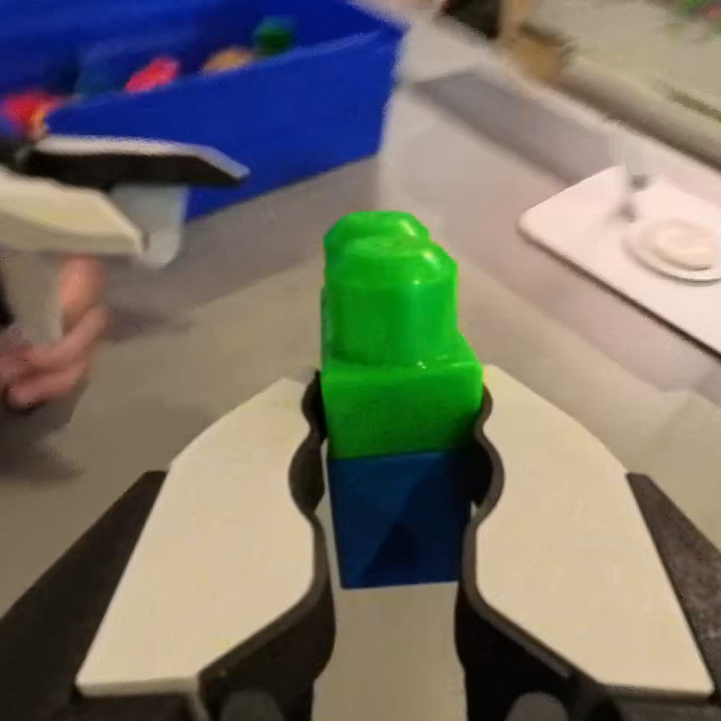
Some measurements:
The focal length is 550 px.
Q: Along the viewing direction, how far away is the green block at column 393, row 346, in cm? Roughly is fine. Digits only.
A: 10
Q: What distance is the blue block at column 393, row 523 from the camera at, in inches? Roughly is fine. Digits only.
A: 5
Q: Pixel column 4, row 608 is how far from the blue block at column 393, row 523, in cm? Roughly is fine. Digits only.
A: 22
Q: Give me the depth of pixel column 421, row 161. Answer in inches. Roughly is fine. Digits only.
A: 21
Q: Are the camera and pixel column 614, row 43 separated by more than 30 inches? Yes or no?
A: no
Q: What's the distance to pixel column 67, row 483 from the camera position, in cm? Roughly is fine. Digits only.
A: 29
